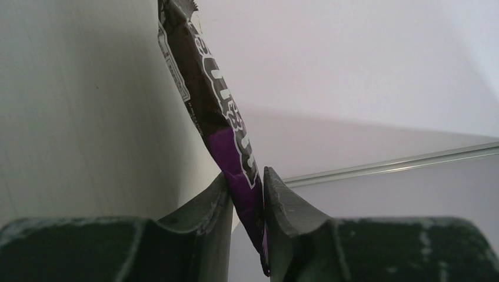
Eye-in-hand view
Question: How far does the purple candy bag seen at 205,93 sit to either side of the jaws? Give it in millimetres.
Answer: Left by 17 millimetres.

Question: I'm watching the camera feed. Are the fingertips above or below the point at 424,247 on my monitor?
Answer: Above.

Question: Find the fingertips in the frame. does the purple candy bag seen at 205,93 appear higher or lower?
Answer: Higher.

